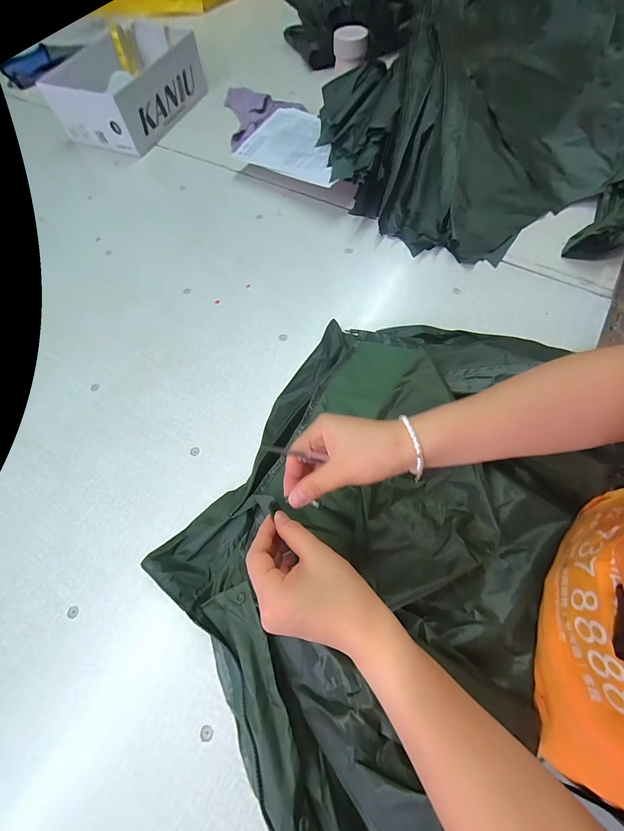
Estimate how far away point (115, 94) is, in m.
0.797
